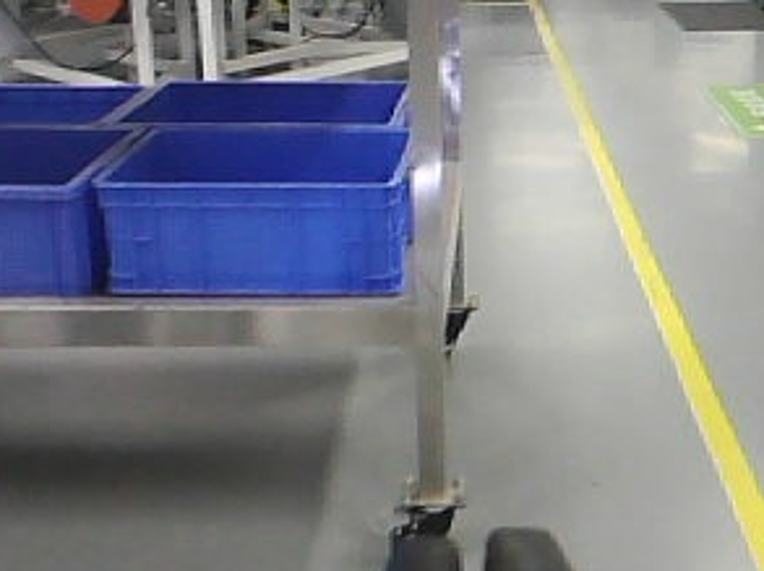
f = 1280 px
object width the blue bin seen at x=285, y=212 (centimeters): 40.1
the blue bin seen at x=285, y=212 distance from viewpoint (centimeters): 167.6
